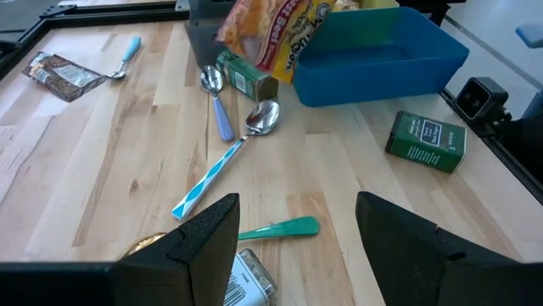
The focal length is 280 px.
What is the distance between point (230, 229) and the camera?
89 millimetres

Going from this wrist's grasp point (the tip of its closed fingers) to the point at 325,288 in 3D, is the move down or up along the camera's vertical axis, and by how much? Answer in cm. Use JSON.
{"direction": "down", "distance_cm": 9.7}

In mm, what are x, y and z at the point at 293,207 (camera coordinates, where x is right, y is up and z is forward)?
(21, -56, 294)

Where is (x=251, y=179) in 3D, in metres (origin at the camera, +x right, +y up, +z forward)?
(-0.026, -0.028, 0.319)

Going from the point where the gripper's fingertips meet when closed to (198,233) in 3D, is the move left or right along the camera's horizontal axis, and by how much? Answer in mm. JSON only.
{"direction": "left", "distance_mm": 30}

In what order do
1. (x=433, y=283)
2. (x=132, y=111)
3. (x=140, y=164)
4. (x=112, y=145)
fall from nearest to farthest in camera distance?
(x=433, y=283) < (x=140, y=164) < (x=112, y=145) < (x=132, y=111)

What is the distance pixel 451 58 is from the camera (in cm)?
38.1

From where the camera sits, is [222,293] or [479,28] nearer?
[222,293]

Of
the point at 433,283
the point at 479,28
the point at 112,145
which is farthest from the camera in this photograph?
the point at 479,28

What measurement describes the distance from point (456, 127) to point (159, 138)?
0.37 meters

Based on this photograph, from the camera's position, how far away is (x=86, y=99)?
0.43 meters

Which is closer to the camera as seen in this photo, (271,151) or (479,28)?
(271,151)

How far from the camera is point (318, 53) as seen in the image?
0.52 m

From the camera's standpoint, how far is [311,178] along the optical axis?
320mm

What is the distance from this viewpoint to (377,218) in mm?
88

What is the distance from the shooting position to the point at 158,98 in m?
0.43

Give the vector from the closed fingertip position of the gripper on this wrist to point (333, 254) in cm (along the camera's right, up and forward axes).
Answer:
(4.7, -7.4, 14.9)

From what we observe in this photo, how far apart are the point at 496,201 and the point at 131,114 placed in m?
0.48

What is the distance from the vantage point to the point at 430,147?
0.31 m

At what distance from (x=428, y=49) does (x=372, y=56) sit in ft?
0.30

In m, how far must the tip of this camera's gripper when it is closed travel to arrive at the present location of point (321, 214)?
0.19

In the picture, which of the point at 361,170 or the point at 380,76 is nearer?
the point at 361,170

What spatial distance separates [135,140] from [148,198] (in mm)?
103

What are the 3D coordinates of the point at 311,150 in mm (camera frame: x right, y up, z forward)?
(48, 7, 351)

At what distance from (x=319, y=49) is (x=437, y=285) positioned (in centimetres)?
51.5

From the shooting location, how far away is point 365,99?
0.41 meters

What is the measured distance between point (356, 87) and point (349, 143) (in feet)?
0.29
